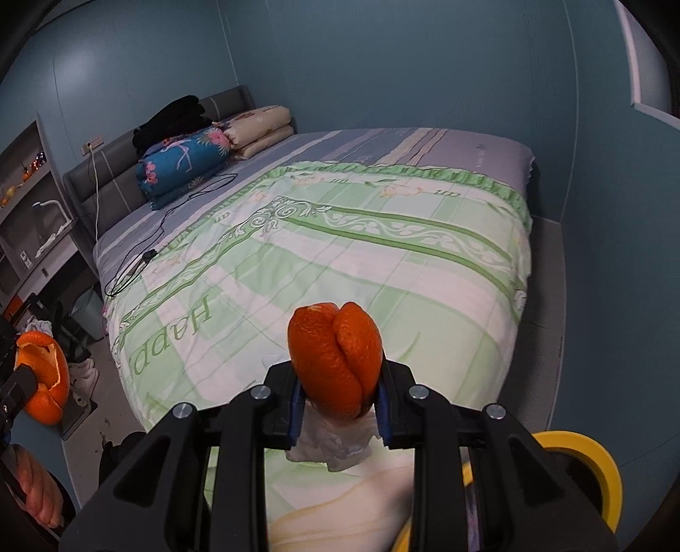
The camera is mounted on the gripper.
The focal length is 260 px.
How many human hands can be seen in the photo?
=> One hand
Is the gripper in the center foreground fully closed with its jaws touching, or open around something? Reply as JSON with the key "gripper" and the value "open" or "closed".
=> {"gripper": "open"}
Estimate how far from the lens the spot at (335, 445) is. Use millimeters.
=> 95 millimeters.
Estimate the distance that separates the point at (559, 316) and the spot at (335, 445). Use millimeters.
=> 1143 millimeters.
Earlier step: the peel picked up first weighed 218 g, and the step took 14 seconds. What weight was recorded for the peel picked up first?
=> 218 g
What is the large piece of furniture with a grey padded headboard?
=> It is a bed.
